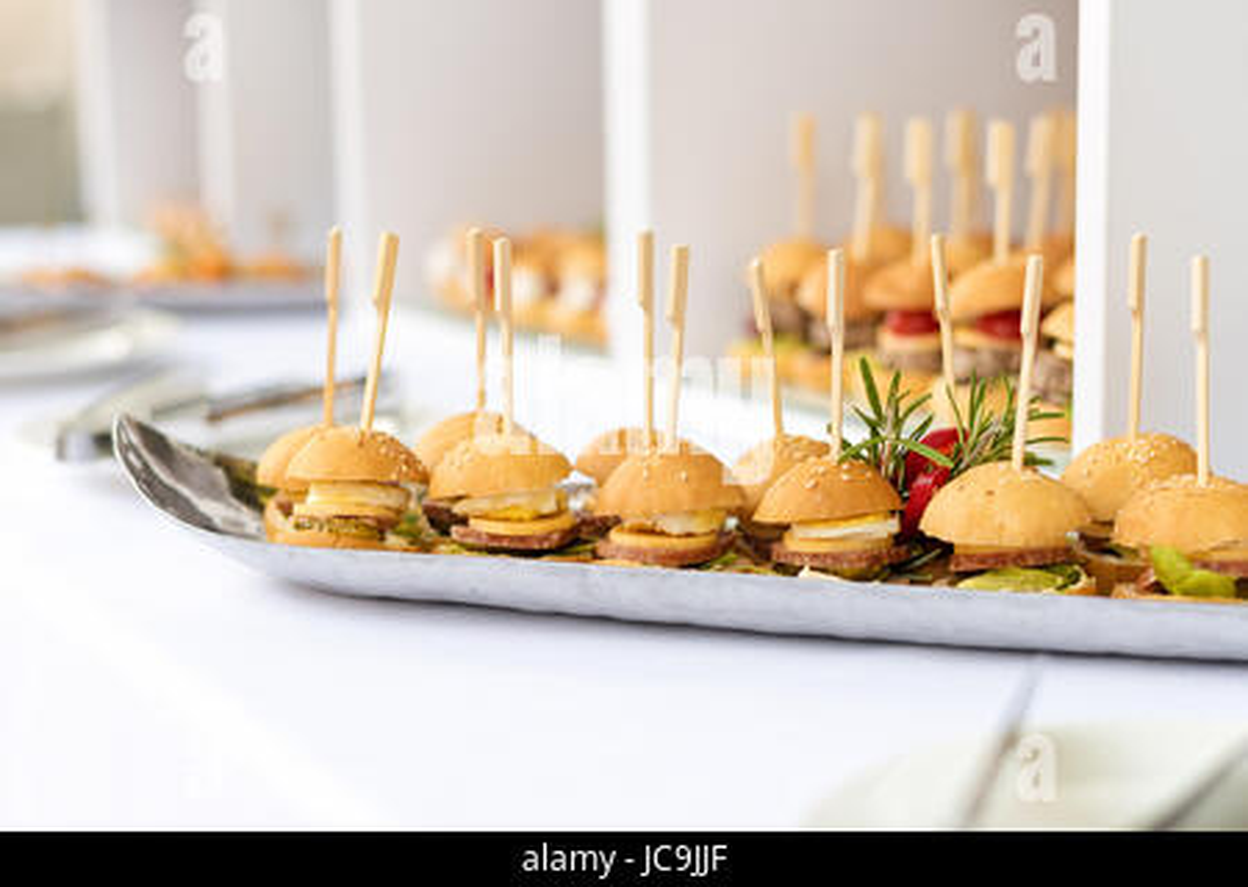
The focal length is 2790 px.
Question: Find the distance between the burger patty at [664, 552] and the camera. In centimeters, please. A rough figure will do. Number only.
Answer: 86

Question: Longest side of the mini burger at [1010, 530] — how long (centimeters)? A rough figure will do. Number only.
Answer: 5

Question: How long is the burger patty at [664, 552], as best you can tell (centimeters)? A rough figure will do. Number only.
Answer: 4

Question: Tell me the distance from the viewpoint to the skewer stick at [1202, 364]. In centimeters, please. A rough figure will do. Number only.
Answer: 82

